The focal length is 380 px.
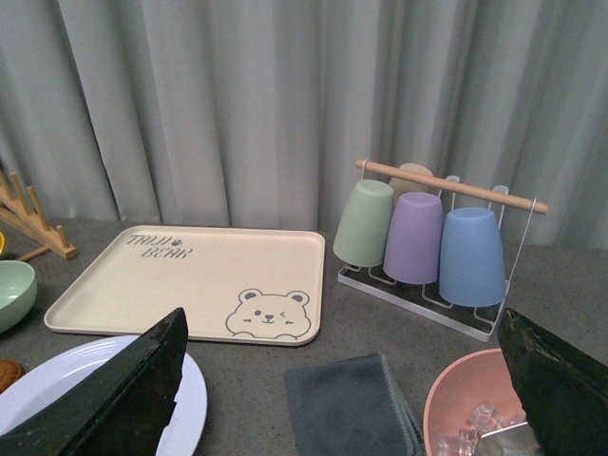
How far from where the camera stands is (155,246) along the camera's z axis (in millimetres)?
693

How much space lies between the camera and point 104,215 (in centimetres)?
77.3

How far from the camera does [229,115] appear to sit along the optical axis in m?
0.66

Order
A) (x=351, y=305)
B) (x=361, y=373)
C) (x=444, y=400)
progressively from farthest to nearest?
1. (x=351, y=305)
2. (x=361, y=373)
3. (x=444, y=400)

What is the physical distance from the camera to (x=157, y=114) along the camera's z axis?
655 mm

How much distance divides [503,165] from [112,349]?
2.168 ft

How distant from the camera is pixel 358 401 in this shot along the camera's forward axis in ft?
1.32

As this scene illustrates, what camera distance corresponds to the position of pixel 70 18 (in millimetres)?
555

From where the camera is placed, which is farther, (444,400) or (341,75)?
(341,75)

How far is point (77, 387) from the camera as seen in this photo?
7.1 cm

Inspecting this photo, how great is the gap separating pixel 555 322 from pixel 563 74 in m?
0.39

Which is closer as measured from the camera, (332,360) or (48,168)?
(332,360)

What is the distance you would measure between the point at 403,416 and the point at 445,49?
1.716ft

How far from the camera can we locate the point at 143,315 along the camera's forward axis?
53.3 cm

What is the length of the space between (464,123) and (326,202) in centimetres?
28.5

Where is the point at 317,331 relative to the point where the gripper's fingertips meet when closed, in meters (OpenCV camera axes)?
(0.010, 0.110, 0.406)

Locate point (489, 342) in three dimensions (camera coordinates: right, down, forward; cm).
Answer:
(24.2, 14.4, 49.1)

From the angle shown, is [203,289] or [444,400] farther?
[203,289]

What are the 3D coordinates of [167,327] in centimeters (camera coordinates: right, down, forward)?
(-3.2, 2.2, 8.9)

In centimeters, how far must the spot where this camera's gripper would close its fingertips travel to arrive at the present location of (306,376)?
35.9

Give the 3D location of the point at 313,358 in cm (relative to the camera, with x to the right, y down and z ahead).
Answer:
(1.2, 15.6, 46.7)

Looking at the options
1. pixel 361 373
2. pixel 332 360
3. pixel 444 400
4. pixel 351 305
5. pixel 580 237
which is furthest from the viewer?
pixel 580 237

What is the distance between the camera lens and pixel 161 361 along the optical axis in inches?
3.32

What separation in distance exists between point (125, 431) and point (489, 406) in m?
0.37

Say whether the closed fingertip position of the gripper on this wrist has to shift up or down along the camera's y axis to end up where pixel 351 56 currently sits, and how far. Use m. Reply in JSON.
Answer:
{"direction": "up", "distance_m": 0.301}

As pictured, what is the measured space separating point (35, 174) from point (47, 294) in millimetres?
297

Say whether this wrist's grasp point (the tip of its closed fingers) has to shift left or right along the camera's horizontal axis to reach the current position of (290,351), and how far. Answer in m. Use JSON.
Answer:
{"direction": "left", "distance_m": 0.026}
